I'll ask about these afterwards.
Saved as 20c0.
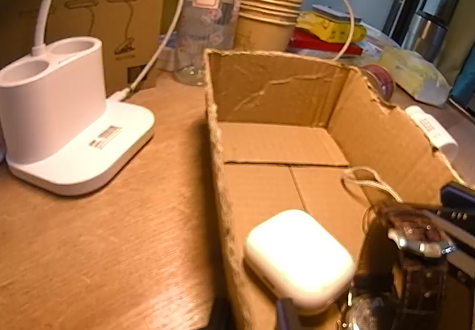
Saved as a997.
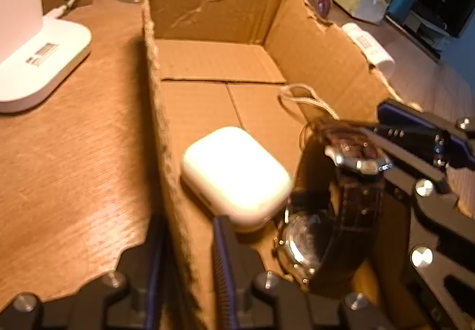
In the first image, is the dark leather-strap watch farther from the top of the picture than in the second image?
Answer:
Yes
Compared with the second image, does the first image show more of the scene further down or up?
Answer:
Up
